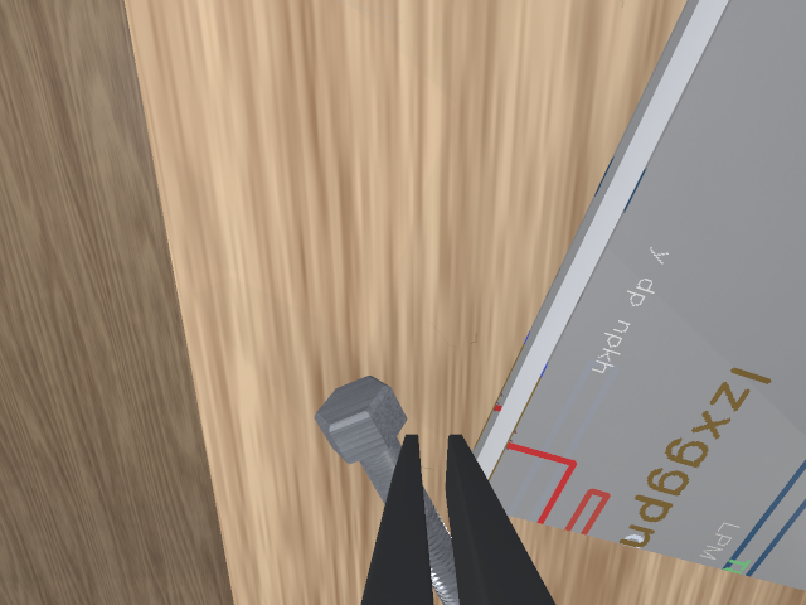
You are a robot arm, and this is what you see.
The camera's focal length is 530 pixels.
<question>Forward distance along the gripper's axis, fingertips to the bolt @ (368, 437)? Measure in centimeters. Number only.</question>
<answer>0.9</answer>
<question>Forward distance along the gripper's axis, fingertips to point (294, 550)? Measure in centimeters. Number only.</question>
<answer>2.8</answer>
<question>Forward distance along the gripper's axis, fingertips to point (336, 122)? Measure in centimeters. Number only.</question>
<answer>2.8</answer>
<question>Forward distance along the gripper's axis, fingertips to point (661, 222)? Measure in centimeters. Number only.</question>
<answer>1.1</answer>
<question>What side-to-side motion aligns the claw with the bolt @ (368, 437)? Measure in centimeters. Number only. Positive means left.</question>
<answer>1.5</answer>
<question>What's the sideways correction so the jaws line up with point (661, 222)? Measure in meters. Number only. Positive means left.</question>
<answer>-0.048</answer>
